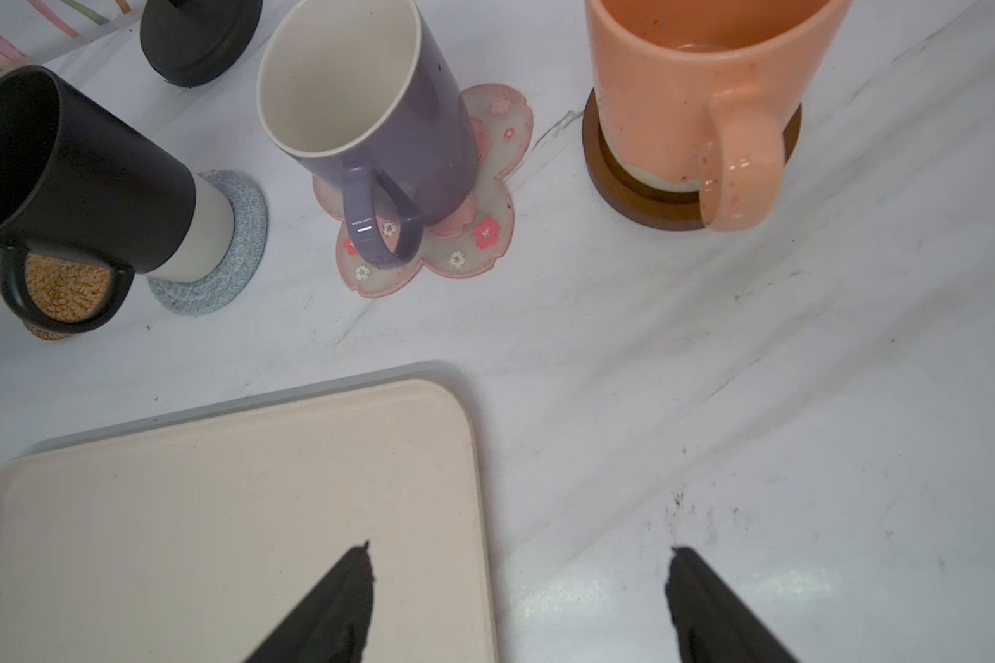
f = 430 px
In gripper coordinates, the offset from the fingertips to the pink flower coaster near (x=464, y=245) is 29 mm left, 16 mm up and 190 mm forward.
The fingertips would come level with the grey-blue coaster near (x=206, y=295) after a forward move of 218 mm.
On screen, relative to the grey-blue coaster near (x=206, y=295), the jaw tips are lower.
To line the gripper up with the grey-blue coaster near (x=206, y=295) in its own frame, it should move 214 mm left and 25 mm down.
